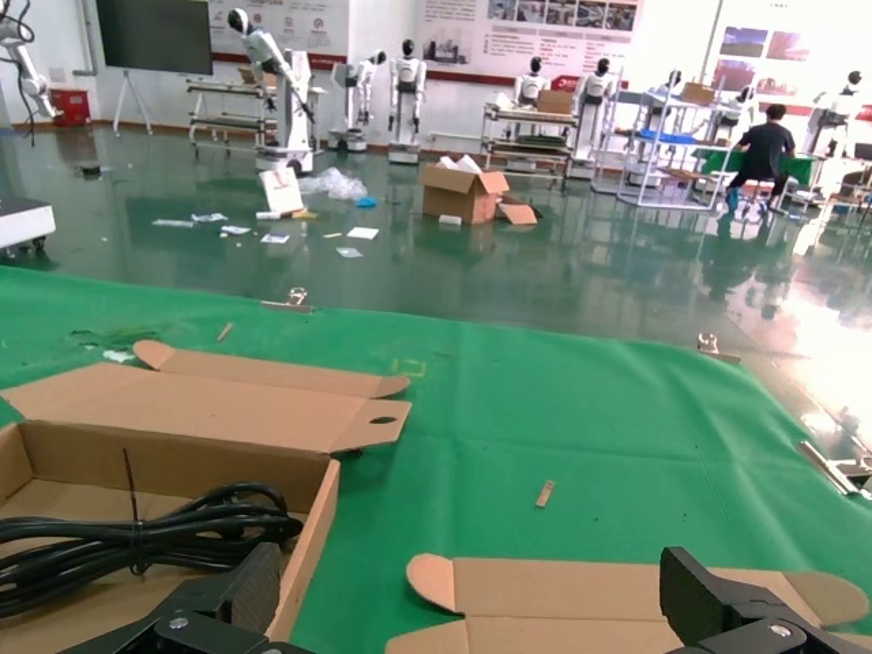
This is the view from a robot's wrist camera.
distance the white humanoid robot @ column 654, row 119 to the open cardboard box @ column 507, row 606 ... 6088 millimetres
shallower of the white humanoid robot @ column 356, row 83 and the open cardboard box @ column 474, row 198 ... the open cardboard box
